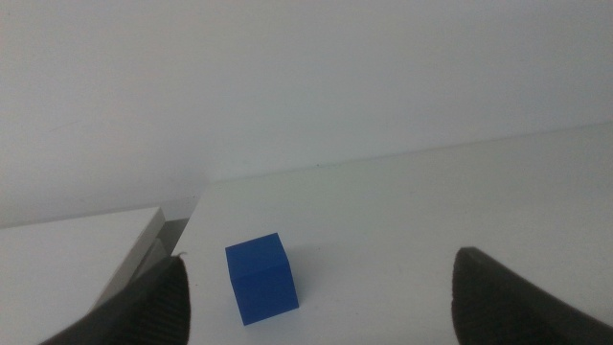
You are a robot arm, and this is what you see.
how big is the blue cube lengthwise
Answer in centimetres. Leave out the unit.
Answer:
6.9
What's the blue cube's width? Answer in centimetres. Leave out the unit.
Answer:
4.8
I'd like the distance from the camera to the lighter ledge. Answer in centimetres. Leave out the unit.
Answer:
54.0
Straight-line distance, the blue cube at (261, 279) to the lighter ledge at (78, 254)? Answer in centimetres. Leave out the unit.
Answer:
30.7
